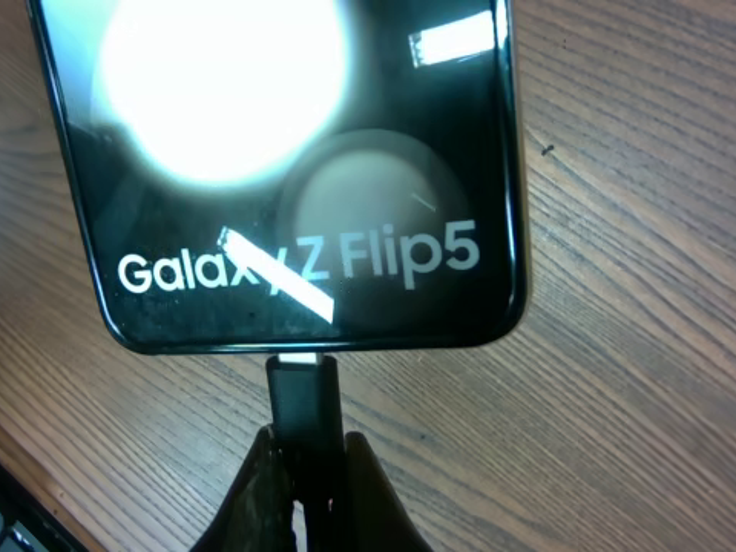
**Question:** how far is it the spot at pixel x=420, y=71 to the spot at pixel x=512, y=241
(A) 12 mm
(B) 6 mm
(C) 25 mm
**Answer:** (C) 25 mm

**Question:** Could you figure out which of the spot at pixel x=459, y=287 and the spot at pixel x=713, y=377 is farther away?
(A) the spot at pixel x=713, y=377
(B) the spot at pixel x=459, y=287
**Answer:** (A) the spot at pixel x=713, y=377

**Question:** depth from camera for the spot at pixel x=512, y=241
(A) 146 mm
(B) 315 mm
(C) 68 mm
**Answer:** (C) 68 mm

**Question:** Work out how far the spot at pixel x=520, y=333 is from the camera's viewpoint.
(A) 184 mm
(B) 125 mm
(C) 268 mm
**Answer:** (C) 268 mm

